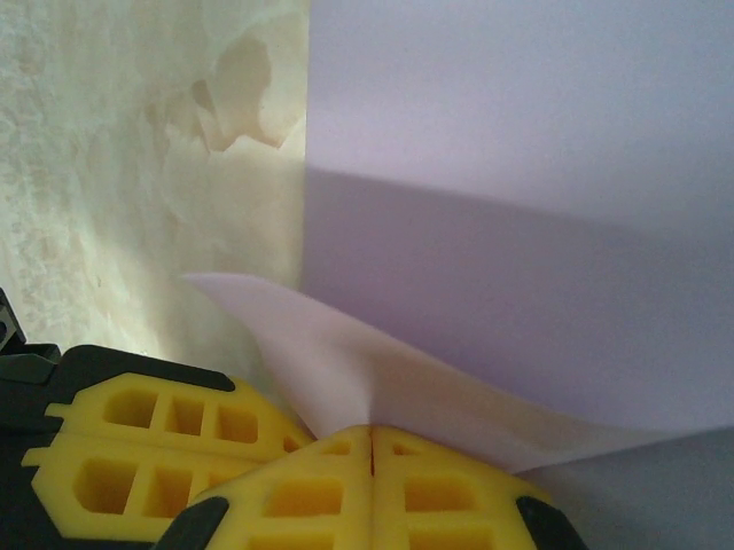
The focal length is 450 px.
**Where along the depth axis is the sheet located at [517, 173], counting from the camera? I need it in cm. Format: JSON**
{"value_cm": 7.0}

**Say the depth of the spot at pixel [28, 127]. I need it in cm. Format: JSON**
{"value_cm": 27.9}

**Straight-line distance, the spot at pixel [699, 207] to the sheet located at [517, 173]? I need it in cm. Format: JSON**
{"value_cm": 2.4}

**How far away from the viewer does the spot at pixel [34, 463] sit? I need it in cm. Format: JSON**
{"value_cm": 8.3}

**Compute the depth of the spot at pixel [699, 207] in camera coordinates. I need it in cm. Format: JSON**
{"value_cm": 5.5}

**Is the distance from the camera to the spot at pixel [260, 503] smaller than the distance from the camera to the spot at pixel [313, 203]? Format: JSON**
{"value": true}

**Camera distance of the spot at pixel [157, 60]? I need it in cm. Format: JSON**
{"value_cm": 14.6}

**Estimate depth: the spot at pixel [192, 399]. I need it in cm. Format: JSON**
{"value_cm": 10.8}

